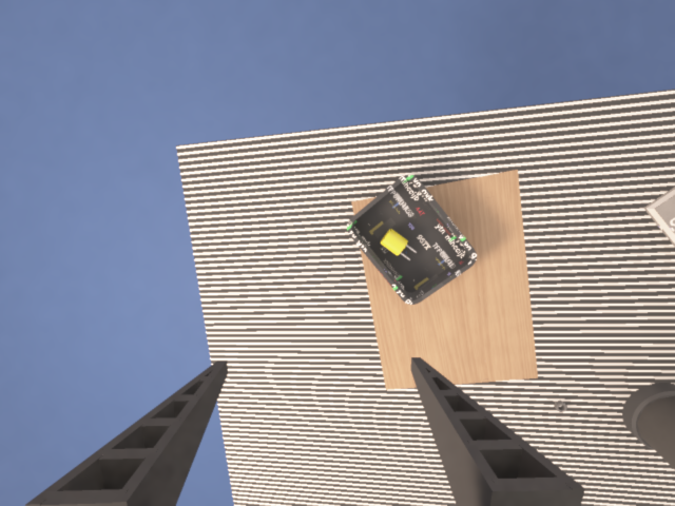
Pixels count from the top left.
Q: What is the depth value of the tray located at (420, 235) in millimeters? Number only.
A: 424
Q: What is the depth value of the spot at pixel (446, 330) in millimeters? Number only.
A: 446
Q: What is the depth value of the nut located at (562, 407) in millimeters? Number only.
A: 439
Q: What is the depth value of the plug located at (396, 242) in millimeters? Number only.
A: 404
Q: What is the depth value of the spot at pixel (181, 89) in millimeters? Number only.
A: 1284
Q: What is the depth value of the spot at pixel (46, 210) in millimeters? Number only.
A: 1495
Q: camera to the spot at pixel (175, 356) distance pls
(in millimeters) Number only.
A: 1541
